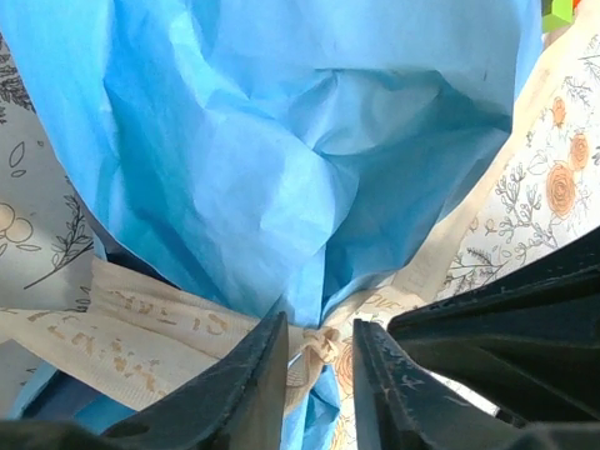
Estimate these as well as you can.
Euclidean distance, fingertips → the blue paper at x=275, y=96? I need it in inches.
about 2.7 inches
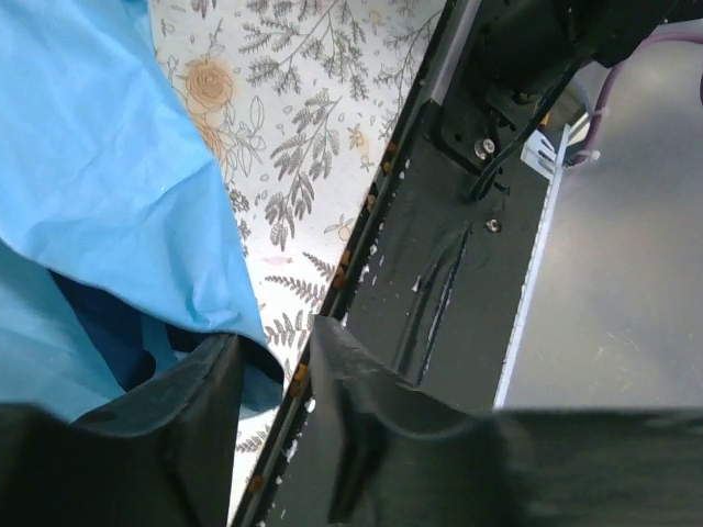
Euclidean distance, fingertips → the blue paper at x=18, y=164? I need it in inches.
about 4.9 inches
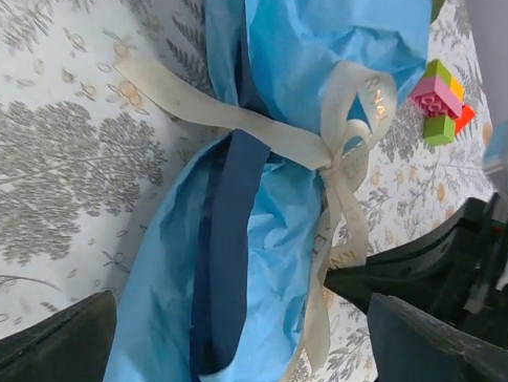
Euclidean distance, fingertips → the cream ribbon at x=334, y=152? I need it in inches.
about 5.7 inches
